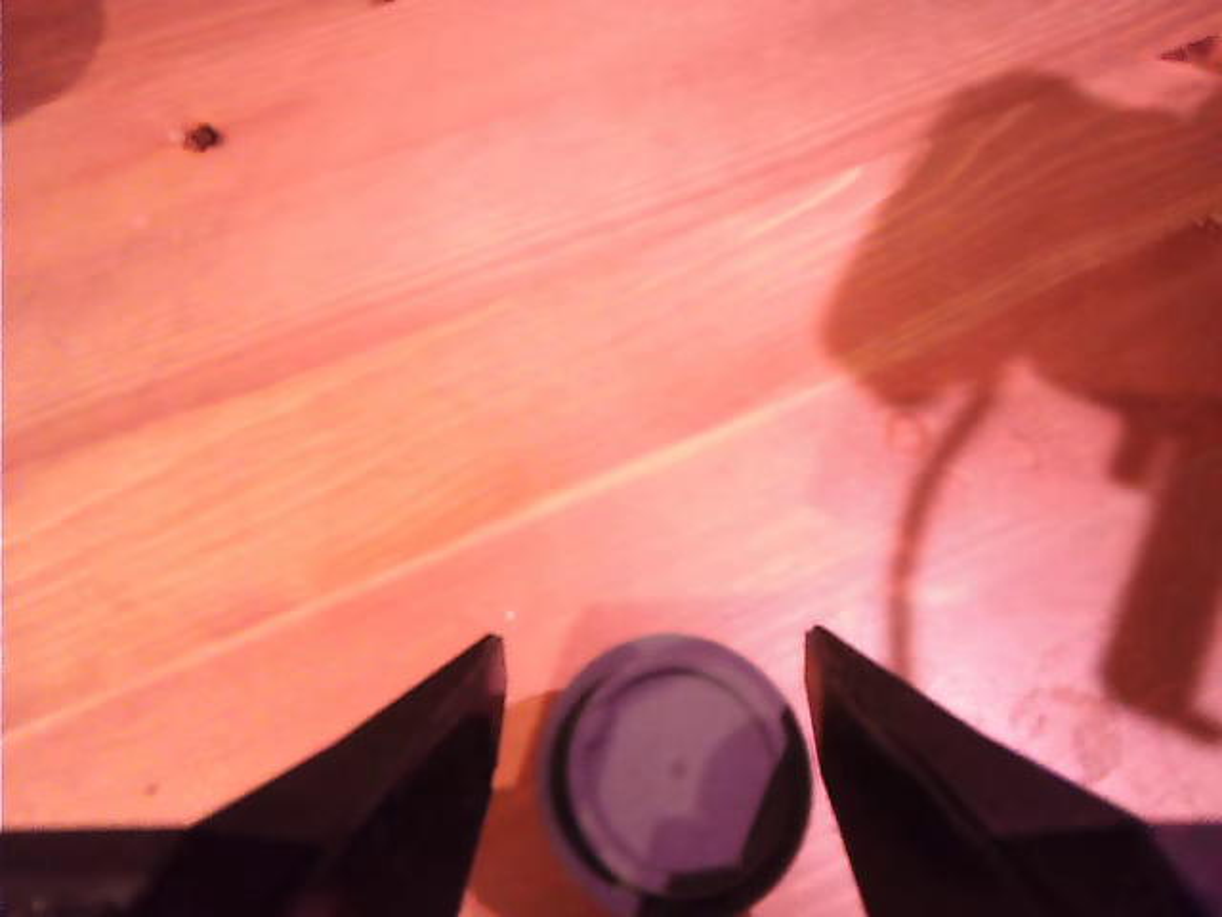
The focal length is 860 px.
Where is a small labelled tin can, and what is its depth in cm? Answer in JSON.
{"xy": [676, 759], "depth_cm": 11.3}
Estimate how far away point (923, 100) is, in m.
0.216
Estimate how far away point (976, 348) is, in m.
0.188
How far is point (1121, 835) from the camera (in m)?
0.060
